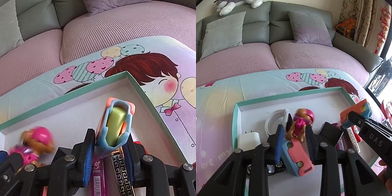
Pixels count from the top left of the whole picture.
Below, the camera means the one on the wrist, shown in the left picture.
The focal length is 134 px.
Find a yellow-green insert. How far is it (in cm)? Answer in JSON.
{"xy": [114, 122], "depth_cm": 9.5}
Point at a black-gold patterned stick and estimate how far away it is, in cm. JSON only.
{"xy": [123, 177], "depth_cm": 12.5}
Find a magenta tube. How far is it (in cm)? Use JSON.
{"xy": [98, 175], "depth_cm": 13.9}
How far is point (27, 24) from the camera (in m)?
0.657
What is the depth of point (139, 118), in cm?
18.6
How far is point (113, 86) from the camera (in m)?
0.223
